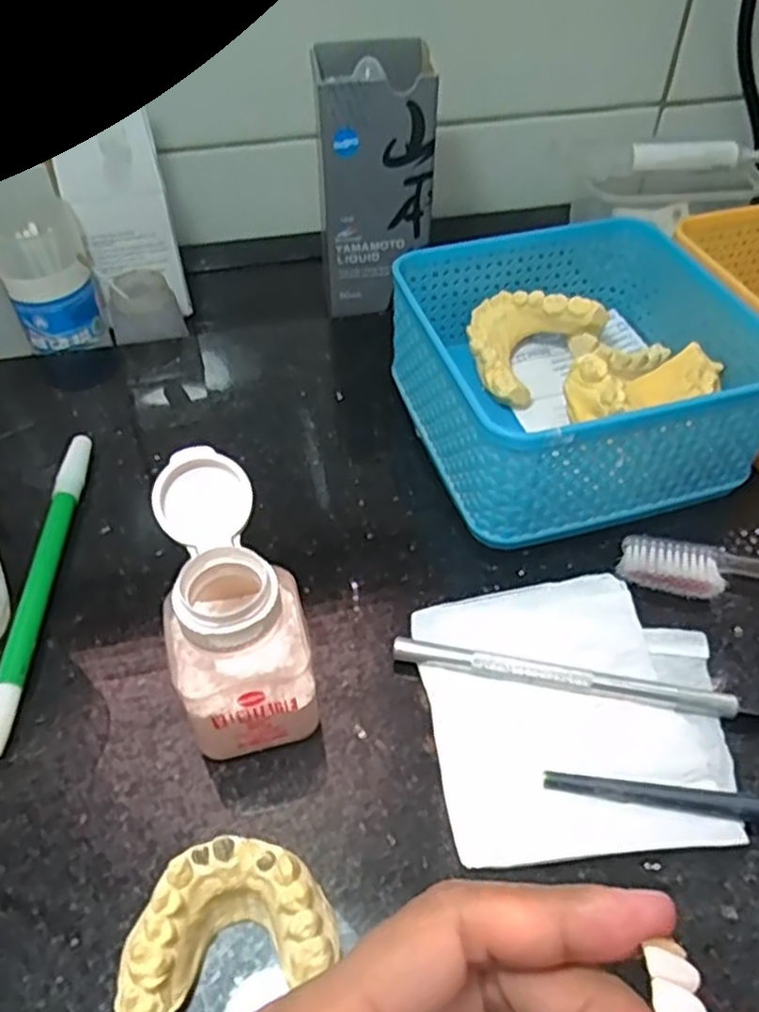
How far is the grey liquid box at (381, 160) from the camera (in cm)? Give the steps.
Opposite edges: (365, 40), (383, 311)
Physical size ≈ 14.2 cm
Size in the image = √((383 − 365)² + (311 − 40)²) = 272 px
Focal length ≈ 740 px
Distance = focal length × physical size ÷ size in the image = 740 × 14.2 ÷ 272 = 38.6 cm
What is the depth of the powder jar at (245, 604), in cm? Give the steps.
Opposite edges: (193, 446), (261, 751)
Physical size ≈ 9.9 cm
Size in the image = √((261 − 193)² + (751 − 446)²) = 312 px
Distance = focal length × physical size ÷ size in the image = 740 × 9.9 ÷ 312 = 23.5 cm
